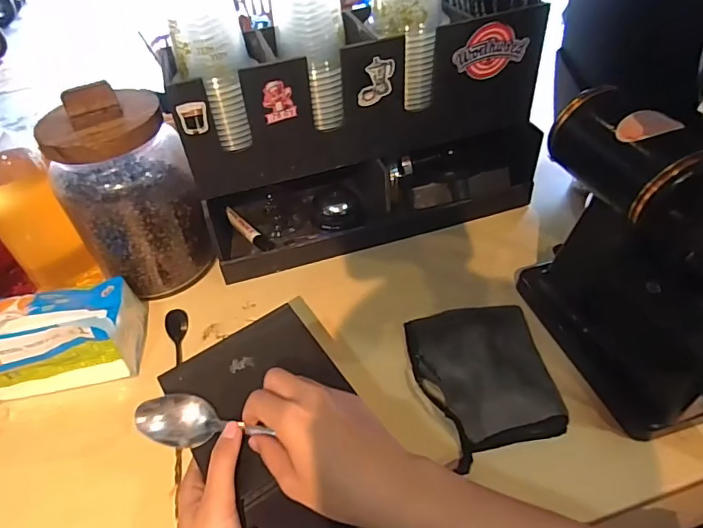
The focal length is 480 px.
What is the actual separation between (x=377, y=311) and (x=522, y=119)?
29.2 centimetres

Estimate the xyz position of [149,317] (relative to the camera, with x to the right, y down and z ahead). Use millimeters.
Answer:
(-237, 62, 547)

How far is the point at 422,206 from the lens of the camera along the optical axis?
0.606 m

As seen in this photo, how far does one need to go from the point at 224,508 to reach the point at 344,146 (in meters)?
0.378

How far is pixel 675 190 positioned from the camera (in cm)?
36.4

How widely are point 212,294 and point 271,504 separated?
0.285 metres

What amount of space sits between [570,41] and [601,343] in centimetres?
34.0

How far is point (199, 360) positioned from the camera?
16.07 inches

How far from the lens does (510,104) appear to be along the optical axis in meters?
0.571

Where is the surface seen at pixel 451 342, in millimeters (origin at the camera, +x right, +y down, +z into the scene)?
(97, 77, 482)

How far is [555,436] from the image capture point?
17.01 inches

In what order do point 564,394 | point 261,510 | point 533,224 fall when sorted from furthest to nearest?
point 533,224 → point 564,394 → point 261,510

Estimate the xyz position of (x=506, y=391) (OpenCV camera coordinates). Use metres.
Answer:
(0.135, 0.111, 0.434)

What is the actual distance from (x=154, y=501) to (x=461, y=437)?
271 millimetres

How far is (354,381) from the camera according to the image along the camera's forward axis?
0.481 metres

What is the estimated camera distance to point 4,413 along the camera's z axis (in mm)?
471

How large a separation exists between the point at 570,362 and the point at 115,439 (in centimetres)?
44.0

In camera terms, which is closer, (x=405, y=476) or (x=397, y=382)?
(x=405, y=476)

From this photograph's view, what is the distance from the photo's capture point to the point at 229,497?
0.323m

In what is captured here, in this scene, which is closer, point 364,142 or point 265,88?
point 265,88

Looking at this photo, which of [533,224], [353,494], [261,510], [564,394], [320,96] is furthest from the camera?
[533,224]

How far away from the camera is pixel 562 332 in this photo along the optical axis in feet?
1.619

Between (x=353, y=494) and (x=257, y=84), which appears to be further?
(x=257, y=84)
